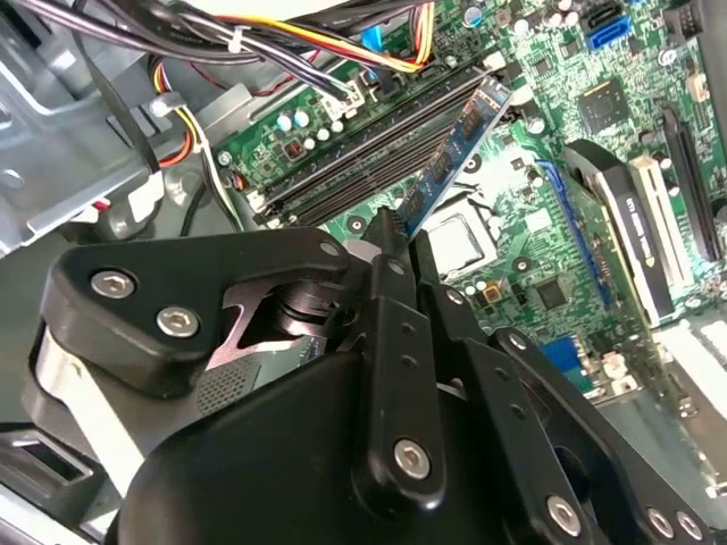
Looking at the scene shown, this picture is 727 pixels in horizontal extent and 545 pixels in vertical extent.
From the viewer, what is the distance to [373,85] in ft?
0.735

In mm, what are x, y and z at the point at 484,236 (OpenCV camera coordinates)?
(72, -19, 266)

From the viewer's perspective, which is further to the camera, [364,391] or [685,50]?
[685,50]

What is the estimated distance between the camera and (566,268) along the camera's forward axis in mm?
280

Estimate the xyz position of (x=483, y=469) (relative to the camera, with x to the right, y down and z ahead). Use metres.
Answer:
(0.021, 0.035, 0.078)

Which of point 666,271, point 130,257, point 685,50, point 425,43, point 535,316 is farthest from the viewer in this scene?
point 535,316

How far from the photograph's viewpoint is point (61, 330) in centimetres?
7.1

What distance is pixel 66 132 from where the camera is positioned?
166mm

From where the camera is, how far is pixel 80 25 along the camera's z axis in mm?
154

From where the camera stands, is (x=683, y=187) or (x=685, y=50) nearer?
(x=685, y=50)

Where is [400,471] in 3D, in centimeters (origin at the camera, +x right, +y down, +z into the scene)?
(0.5, 2.8, 6.3)

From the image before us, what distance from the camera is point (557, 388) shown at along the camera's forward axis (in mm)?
108

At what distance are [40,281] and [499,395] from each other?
0.258 metres

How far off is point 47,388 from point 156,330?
28 millimetres

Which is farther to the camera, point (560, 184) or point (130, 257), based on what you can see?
point (560, 184)

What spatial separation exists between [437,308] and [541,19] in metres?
0.171

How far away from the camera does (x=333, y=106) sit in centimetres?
21.5

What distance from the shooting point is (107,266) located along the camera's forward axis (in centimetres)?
7.7

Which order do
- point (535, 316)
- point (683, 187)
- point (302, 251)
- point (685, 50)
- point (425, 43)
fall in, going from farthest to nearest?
point (535, 316), point (683, 187), point (685, 50), point (425, 43), point (302, 251)

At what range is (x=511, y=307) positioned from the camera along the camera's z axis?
29.6 centimetres

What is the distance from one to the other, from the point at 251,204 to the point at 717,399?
0.278 meters

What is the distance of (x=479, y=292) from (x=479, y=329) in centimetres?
17.5

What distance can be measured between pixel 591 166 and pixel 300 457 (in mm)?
178
